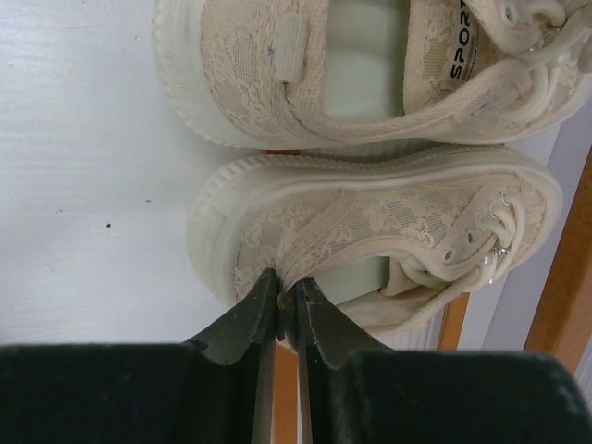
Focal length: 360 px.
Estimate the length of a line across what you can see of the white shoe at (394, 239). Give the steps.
True size ≈ 18.8 cm
Opposite edges: (188, 250), (549, 231)
Apparent size = sqrt((549 - 188)^2 + (250 - 231)^2) = 361 px
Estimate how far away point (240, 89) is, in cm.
10.6
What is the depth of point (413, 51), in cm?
14.0
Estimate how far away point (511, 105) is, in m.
0.152
